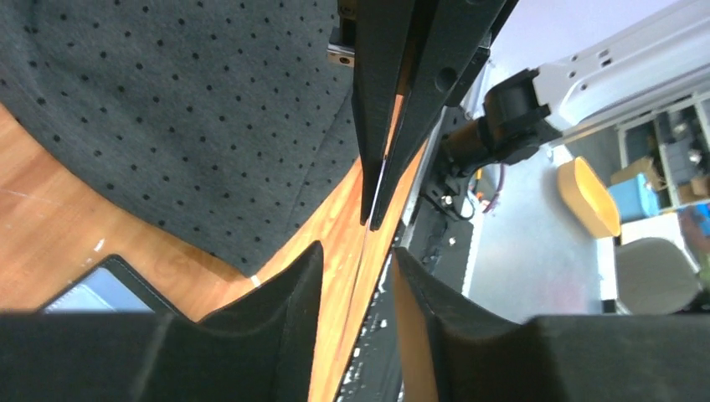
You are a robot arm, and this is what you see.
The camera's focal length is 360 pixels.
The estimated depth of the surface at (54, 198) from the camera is 22 cm.
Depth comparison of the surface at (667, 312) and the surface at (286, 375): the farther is the surface at (667, 312).
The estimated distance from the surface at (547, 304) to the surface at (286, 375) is 59 cm.
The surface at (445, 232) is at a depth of 45 cm.
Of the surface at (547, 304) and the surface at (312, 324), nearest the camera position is the surface at (312, 324).
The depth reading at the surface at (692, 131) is 384 cm.
